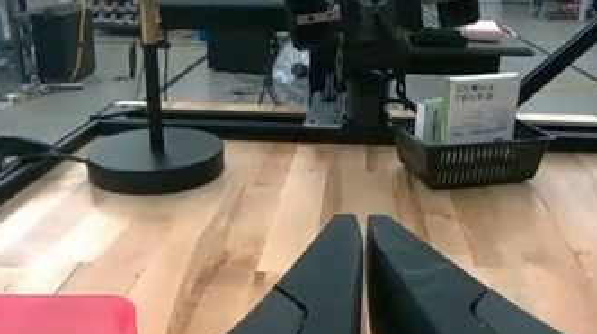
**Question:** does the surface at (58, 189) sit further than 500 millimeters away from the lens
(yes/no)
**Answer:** yes

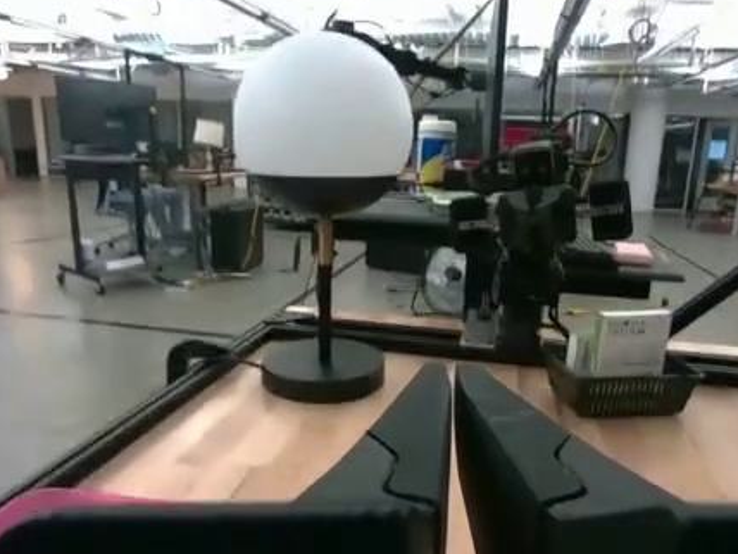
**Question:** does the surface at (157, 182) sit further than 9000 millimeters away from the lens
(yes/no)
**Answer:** no

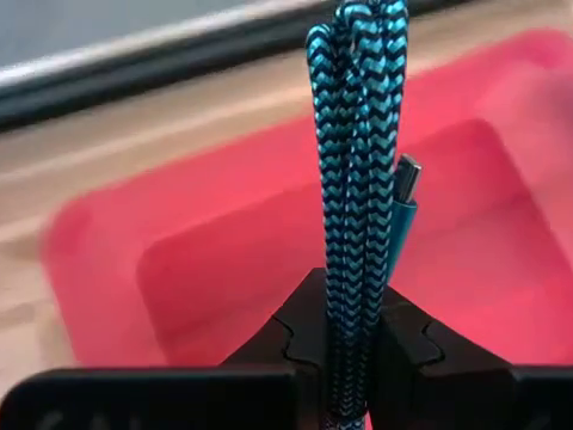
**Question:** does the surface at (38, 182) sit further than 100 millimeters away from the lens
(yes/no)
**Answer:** yes

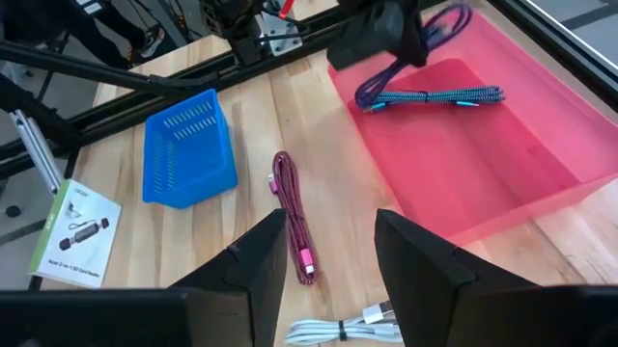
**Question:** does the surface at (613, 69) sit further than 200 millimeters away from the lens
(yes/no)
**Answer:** yes

